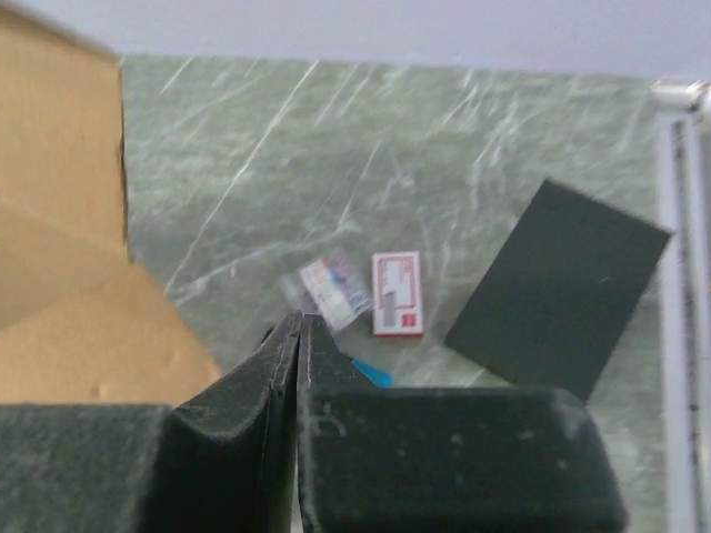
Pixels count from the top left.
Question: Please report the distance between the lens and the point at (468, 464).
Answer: Approximately 3.1 centimeters.

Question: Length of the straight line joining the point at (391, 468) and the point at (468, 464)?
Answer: Approximately 0.5 centimeters.

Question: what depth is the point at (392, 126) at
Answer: Approximately 47.1 centimeters.

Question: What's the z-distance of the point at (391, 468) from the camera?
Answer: Approximately 3.1 centimeters.

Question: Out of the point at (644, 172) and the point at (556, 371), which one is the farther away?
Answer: The point at (644, 172).

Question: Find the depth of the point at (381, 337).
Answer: Approximately 38.6 centimeters.

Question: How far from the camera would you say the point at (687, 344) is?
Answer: Approximately 37.1 centimeters.

